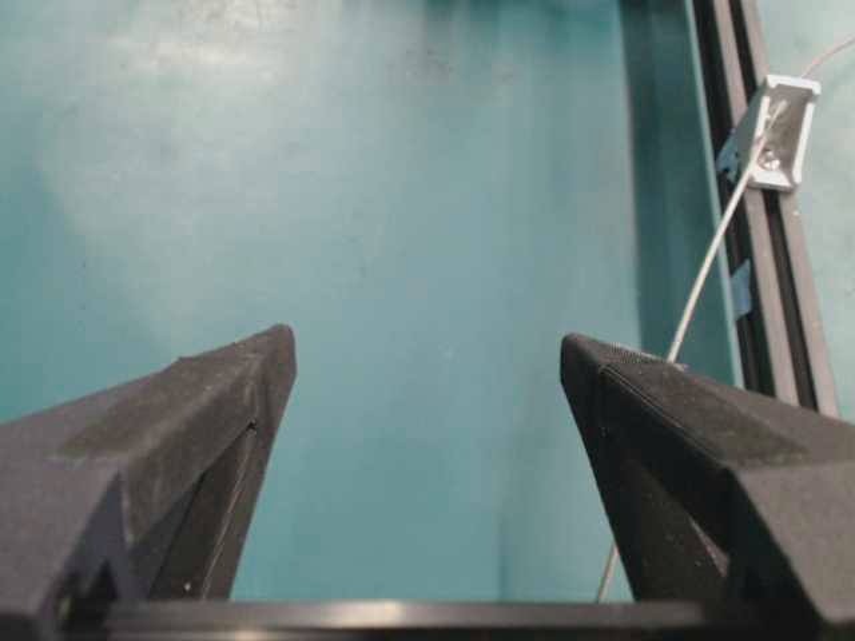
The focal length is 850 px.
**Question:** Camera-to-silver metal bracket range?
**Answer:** 30.2 cm

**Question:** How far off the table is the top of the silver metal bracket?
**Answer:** 6.3 cm

